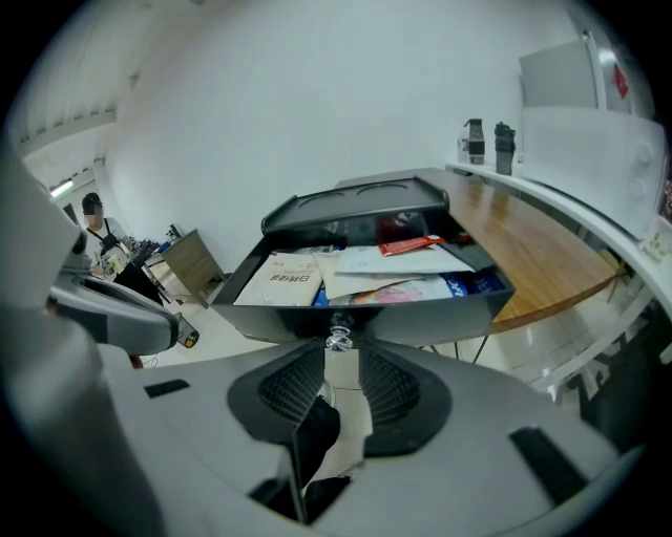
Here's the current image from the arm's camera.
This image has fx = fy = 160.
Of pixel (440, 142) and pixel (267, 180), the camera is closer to pixel (440, 142).
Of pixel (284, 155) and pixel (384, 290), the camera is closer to pixel (384, 290).
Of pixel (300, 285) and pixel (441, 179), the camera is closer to pixel (300, 285).
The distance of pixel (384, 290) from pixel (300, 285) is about 72 mm.
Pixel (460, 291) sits 116 mm from the camera.
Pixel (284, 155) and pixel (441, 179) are 890 mm apart.
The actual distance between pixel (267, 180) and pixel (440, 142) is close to 1115 mm.
